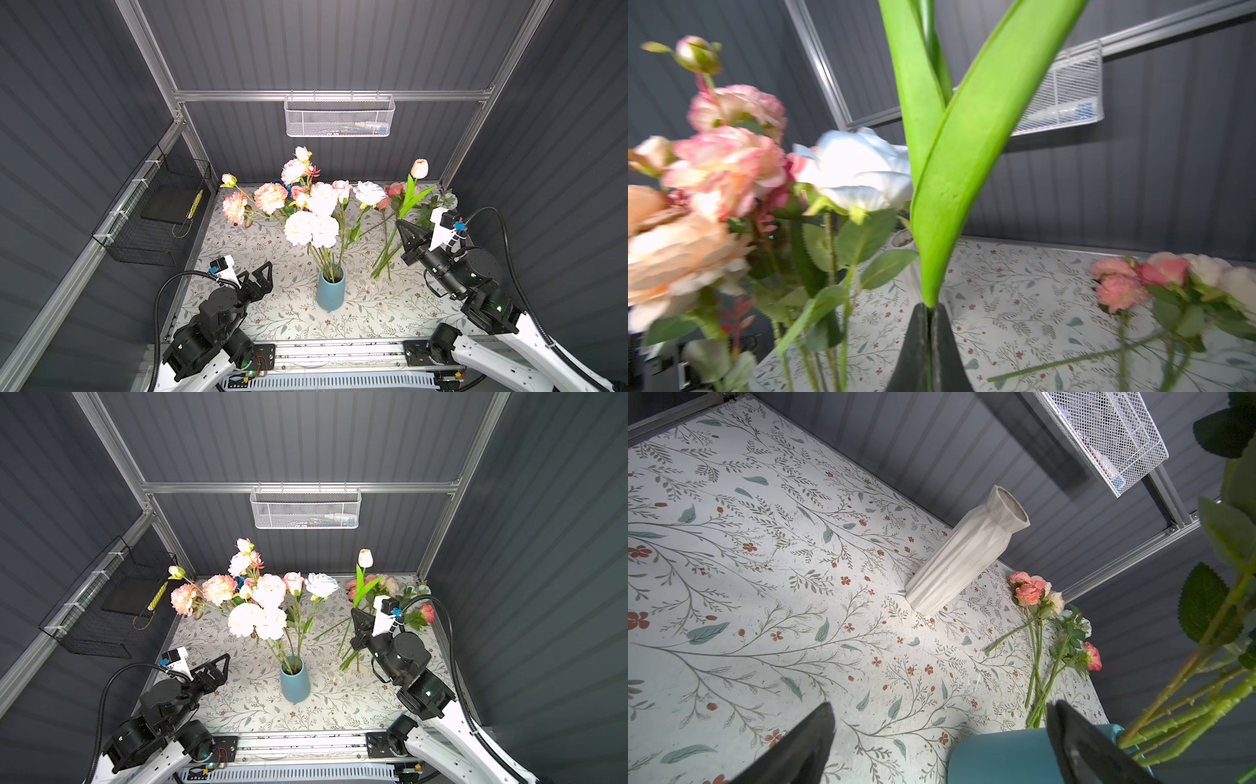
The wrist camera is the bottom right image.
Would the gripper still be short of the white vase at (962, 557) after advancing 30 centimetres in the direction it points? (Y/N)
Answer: N.
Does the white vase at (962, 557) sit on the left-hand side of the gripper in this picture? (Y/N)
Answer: N.
